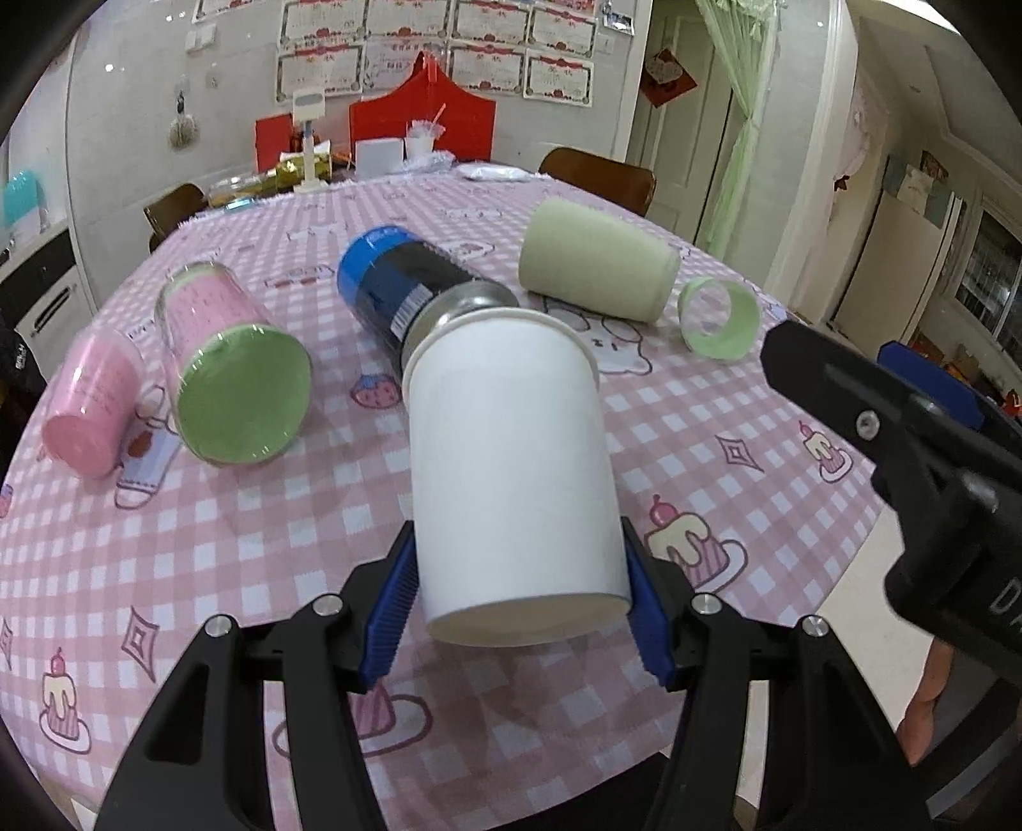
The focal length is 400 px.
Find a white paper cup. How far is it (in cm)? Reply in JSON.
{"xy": [519, 543], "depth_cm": 8.3}
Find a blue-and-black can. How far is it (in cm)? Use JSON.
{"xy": [399, 284], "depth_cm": 16.7}
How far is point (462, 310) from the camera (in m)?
0.157
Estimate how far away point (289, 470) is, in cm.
15.8
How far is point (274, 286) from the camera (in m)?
0.288
